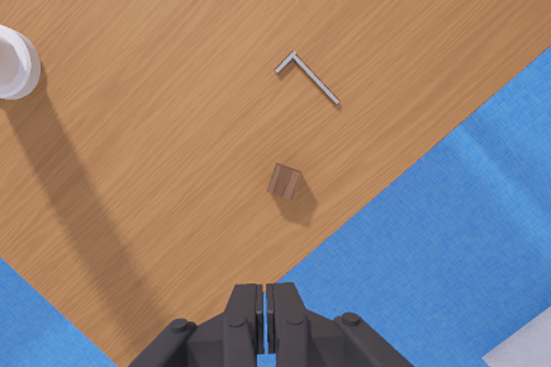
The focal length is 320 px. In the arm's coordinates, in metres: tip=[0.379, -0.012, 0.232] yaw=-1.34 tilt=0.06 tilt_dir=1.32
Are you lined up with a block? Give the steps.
Block: pixel (284, 181)
Where the gripper would land: (274, 189)
Gap right in the image ≈ 0.013 m
Gap up in the image ≈ 0.010 m
Image right, in the arm's axes = (cos(yaw), sin(yaw)) = (cos(-1.34), sin(-1.34)) = (0.229, -0.973)
Image up, in the arm's axes = (-sin(yaw), cos(yaw)) = (0.973, 0.229)
Move = gap right · image right + gap up · image up = 0.013 · (0.229, -0.973) + 0.010 · (0.973, 0.229) = (0.013, -0.010) m
Target = tip + move = (0.379, -0.012) + (0.013, -0.010) = (0.392, -0.022) m
Distance to move = √(0.013² + (-0.010)²) = 0.016 m
Lined up (within 0.02 m)? 0.016 < 0.02, so yes
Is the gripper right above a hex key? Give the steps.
Hex key: pixel (308, 74)
Where the gripper would land: (274, 189)
Gap right in the image ≈ 0.045 m
Gap up in the image ≈ 0.145 m
Image right, in the arm's axes = (cos(yaw), sin(yaw)) = (cos(-1.34), sin(-1.34)) = (0.229, -0.973)
Image up, in the arm's axes = (-sin(yaw), cos(yaw)) = (0.973, 0.229)
Move = gap right · image right + gap up · image up = 0.045 · (0.229, -0.973) + 0.145 · (0.973, 0.229) = (0.151, -0.011) m
Target = tip + move = (0.379, -0.012) + (0.151, -0.011) = (0.530, -0.023) m
Distance to move = √(0.151² + (-0.011)²) = 0.151 m
Lined up (within 0.02 m)? 0.151 ≥ 0.02, so no
